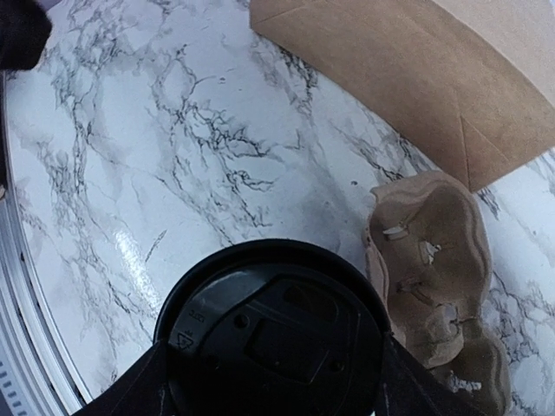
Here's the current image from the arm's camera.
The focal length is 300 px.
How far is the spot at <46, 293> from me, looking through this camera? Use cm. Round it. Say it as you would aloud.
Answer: Twenty centimetres
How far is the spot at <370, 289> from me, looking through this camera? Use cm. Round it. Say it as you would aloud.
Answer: Ten centimetres
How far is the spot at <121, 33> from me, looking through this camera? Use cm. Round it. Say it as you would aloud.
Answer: Twenty-seven centimetres
